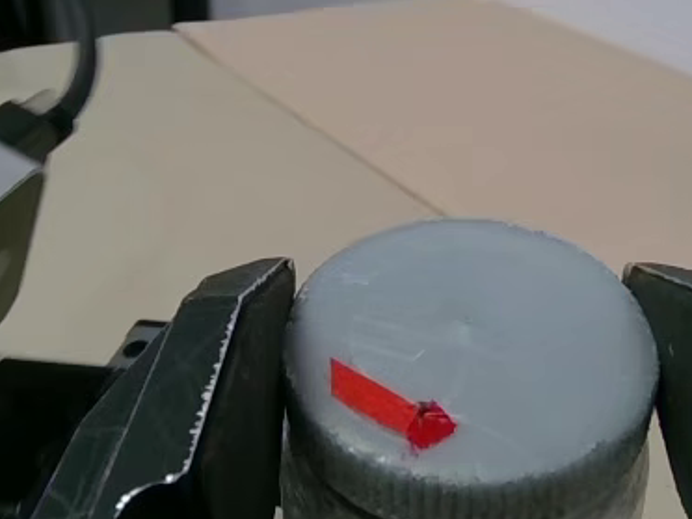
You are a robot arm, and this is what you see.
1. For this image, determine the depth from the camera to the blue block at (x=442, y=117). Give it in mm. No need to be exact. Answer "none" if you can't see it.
none
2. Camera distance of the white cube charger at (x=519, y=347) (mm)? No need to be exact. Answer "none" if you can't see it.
none
